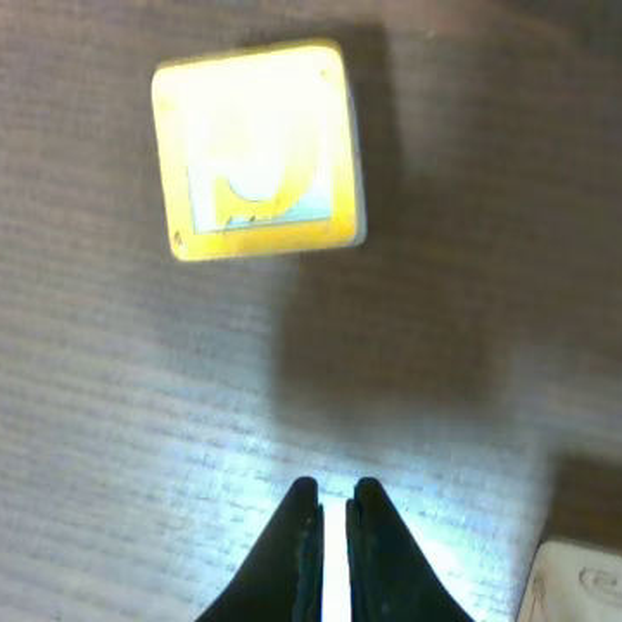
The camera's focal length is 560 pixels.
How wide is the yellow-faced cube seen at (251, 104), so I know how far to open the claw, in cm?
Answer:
Something like 3.1 cm.
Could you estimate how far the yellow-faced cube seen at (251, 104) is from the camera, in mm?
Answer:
About 86 mm from the camera.
